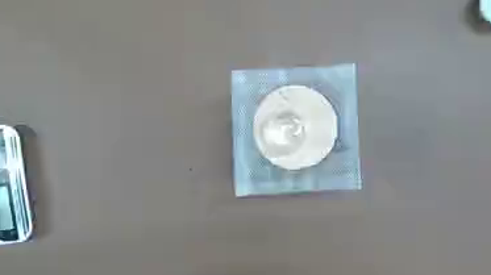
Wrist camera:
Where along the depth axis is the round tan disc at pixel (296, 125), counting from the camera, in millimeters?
502 mm from the camera.
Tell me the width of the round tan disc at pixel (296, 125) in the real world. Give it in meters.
Looks like 0.083 m.
